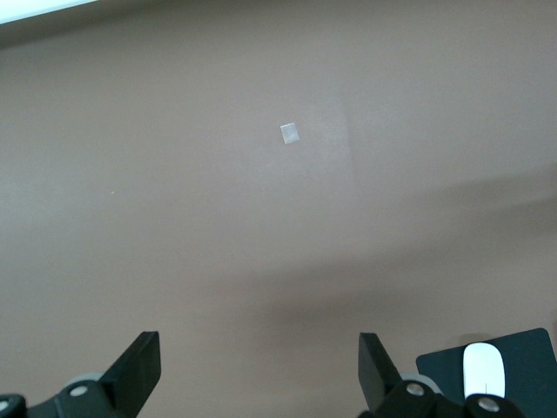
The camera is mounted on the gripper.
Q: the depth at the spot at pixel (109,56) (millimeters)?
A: Approximately 569 mm
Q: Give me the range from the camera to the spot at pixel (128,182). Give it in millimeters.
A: Approximately 580 mm
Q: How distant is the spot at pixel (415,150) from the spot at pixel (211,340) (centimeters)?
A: Approximately 46.2 cm
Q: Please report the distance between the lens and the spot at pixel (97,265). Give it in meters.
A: Approximately 0.595 m
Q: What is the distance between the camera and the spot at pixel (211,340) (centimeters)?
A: Approximately 58.1 cm
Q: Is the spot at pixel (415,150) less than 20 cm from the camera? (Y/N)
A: N
